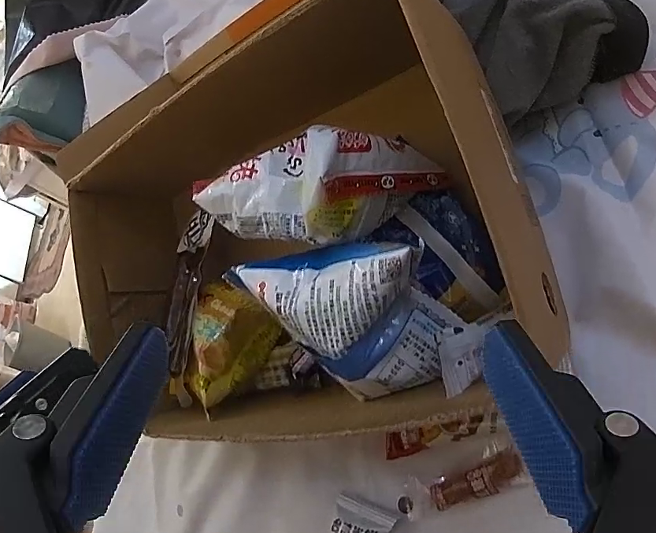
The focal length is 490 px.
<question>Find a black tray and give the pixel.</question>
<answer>I can't see the black tray here.</answer>
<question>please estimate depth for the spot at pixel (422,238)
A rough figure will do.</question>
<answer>approx. 25 centimetres</answer>
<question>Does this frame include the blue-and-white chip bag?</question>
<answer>yes</answer>
